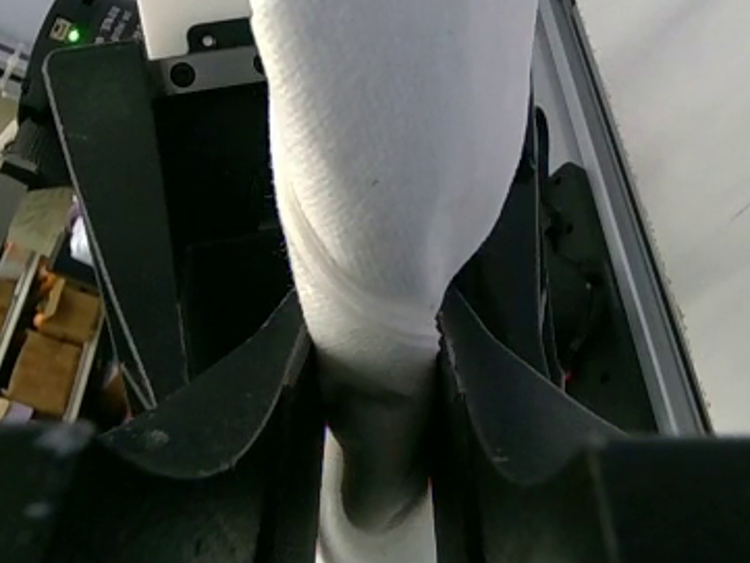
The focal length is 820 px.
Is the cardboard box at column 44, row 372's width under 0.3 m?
yes

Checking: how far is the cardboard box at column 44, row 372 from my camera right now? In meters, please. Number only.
3.018

